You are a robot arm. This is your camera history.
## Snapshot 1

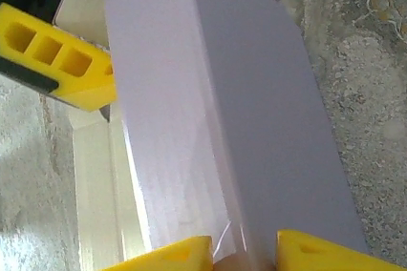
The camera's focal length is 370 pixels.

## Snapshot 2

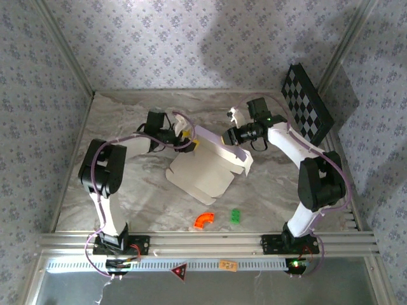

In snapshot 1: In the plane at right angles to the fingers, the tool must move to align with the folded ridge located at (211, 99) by 1 cm left and 3 cm up.
